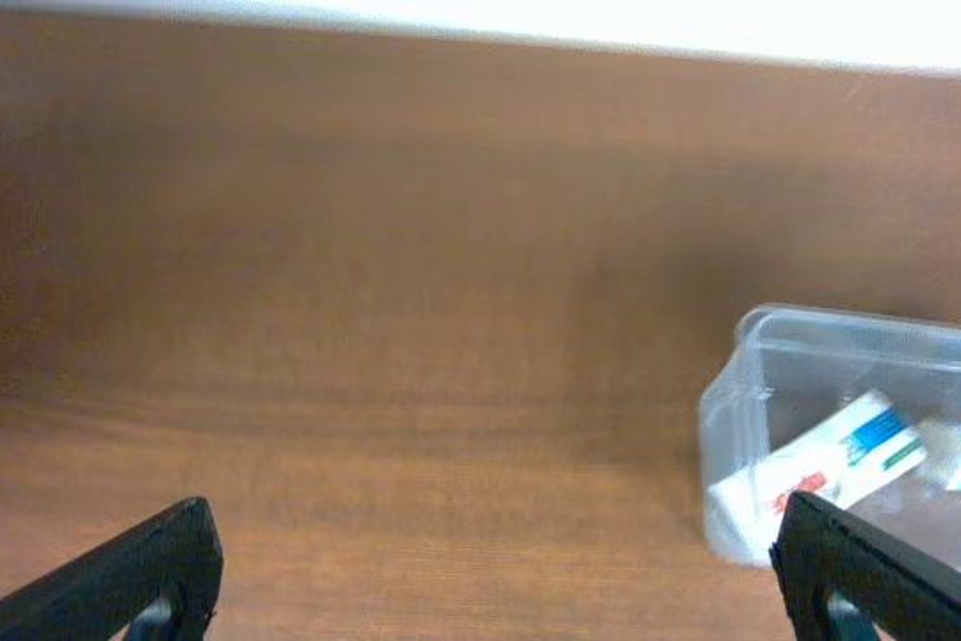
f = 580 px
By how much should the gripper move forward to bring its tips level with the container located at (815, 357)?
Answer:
0.224m.
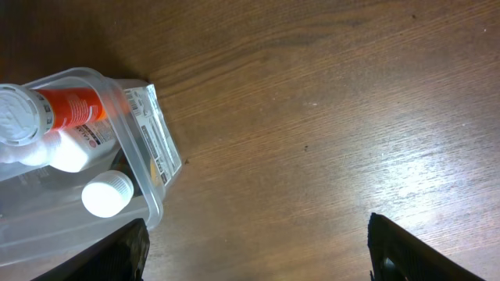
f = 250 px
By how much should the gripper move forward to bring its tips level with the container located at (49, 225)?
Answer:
0.142m.
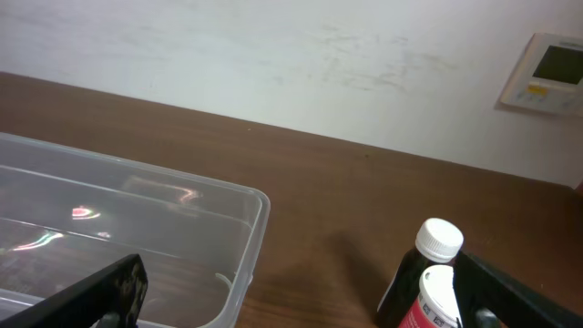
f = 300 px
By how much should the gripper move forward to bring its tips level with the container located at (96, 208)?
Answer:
0.165m.
